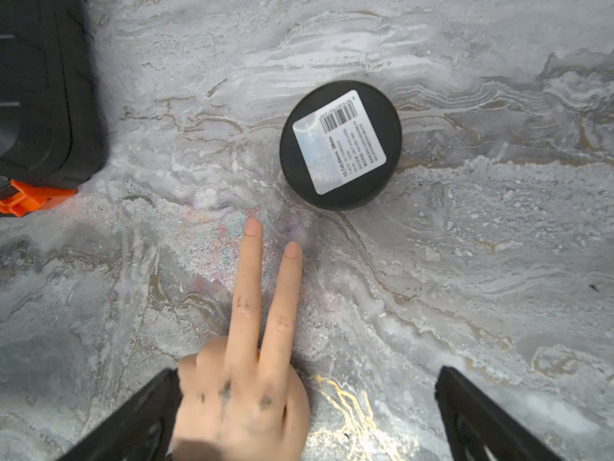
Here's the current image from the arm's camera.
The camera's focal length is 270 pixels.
Left or right: where is the white label relative to the jaws?
=> To center on the white label, the arm must translate right.
Estimate how much forward motion is left before the fingertips draw level with the white label.
=> Measured along the approach axis, the fingertips are short of the white label by 12.2 cm.
To get the white label straight ahead of the gripper, up or down in its camera view?
=> Judging by the wrist camera, the tool tip reaches alignment with the white label by moving up.
